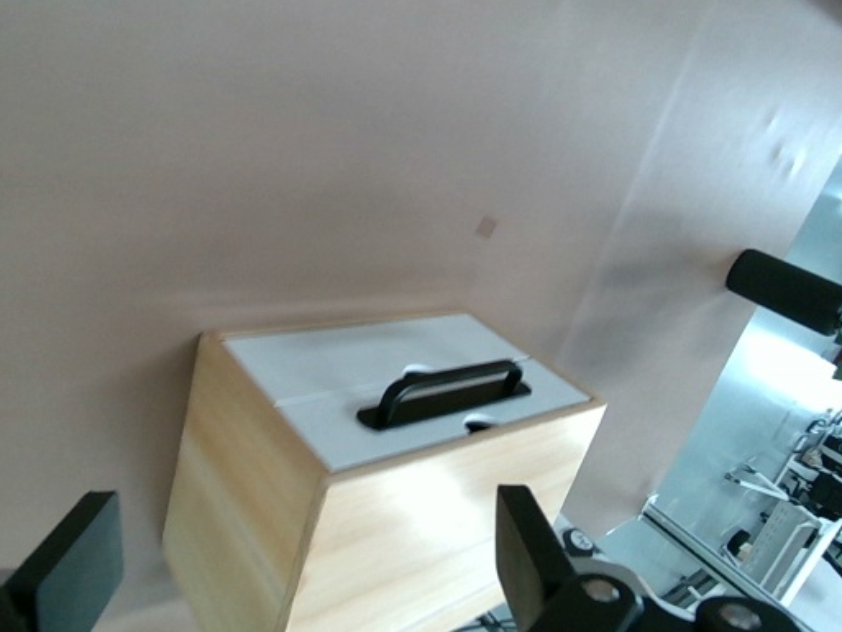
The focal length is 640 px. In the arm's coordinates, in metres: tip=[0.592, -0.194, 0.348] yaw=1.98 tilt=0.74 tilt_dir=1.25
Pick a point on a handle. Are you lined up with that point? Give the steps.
Handle: at (409, 383)
Where the gripper would land if lowered vertically: (29, 125)
Offset right in the image ≈ 0.204 m
Offset up in the image ≈ -0.221 m
Image right, in the arm's axes = (cos(yaw), sin(yaw)) = (cos(1.98), sin(1.98)) = (-0.398, 0.917)
Image up, in the arm's axes = (-sin(yaw), cos(yaw)) = (-0.917, -0.398)
Move = offset right · image right + offset up · image up = 0.204 · (-0.398, 0.917) + (-0.221) · (-0.917, -0.398) = (0.121, 0.275) m
Target = tip + move = (0.592, -0.194) + (0.121, 0.275) = (0.713, 0.081) m
Distance to move = √(0.121² + 0.275²) = 0.300 m
Lined up (within 0.02 m)? 0.300 ≥ 0.02, so no
